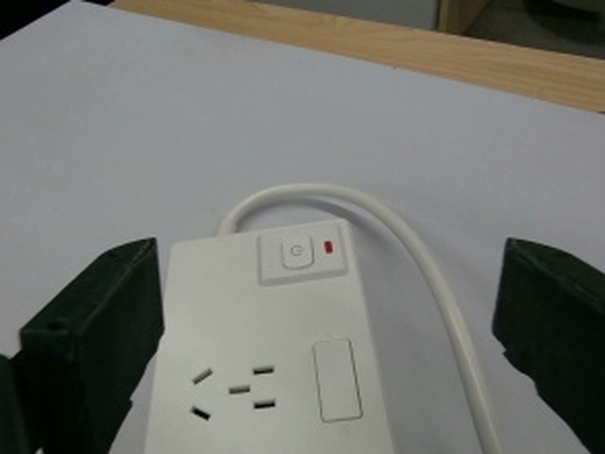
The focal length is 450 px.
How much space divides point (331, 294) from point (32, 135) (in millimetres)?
285

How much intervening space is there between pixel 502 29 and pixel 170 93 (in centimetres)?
150.0

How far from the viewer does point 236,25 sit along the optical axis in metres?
0.454

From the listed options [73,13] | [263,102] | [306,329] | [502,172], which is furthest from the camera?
[73,13]

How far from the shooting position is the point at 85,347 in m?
0.064

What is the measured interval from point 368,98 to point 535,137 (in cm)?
10.7

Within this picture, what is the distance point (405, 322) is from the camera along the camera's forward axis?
0.652 feet

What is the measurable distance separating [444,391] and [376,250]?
0.244 ft

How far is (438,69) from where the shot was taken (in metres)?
0.358

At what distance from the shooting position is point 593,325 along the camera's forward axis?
0.078 metres

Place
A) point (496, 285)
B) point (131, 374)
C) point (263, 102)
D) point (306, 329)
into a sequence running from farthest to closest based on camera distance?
point (263, 102), point (496, 285), point (306, 329), point (131, 374)

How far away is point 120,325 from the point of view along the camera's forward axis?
77 mm

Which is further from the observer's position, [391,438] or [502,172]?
[502,172]

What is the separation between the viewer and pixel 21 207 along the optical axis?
0.282 metres

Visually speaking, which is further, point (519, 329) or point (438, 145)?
point (438, 145)

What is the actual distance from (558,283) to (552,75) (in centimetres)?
31.1

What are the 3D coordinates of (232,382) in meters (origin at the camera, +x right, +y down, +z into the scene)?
(-0.026, 0.057, 0.163)

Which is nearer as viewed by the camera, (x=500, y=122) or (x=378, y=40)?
(x=500, y=122)

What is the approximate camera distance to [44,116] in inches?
13.87

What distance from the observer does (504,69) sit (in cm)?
34.8

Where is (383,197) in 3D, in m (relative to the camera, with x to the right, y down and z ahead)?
(0.044, -0.016, 0.249)

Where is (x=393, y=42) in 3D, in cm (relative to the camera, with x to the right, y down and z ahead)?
(7.9, -16.0, 39.4)

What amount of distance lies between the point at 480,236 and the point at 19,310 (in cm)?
23.8
